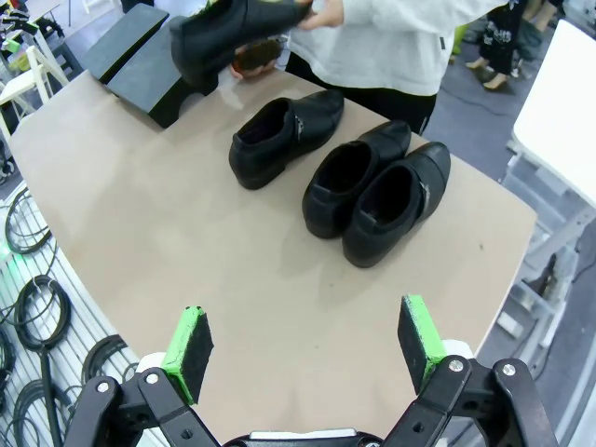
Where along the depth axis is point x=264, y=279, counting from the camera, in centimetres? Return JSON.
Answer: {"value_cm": 47.5}
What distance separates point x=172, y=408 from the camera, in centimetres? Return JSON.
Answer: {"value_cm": 7.7}
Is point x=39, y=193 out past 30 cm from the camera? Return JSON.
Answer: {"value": true}
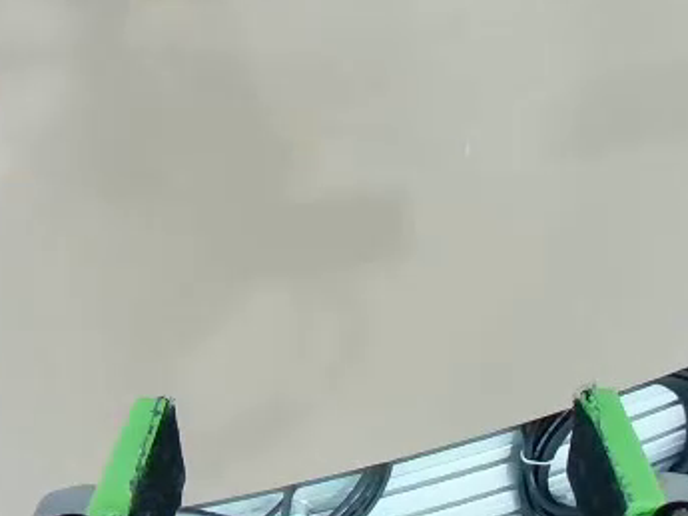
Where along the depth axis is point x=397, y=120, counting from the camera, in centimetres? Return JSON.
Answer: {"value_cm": 27.2}
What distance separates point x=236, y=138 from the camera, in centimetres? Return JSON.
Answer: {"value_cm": 26.7}
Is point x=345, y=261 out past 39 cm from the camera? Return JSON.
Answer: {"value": false}
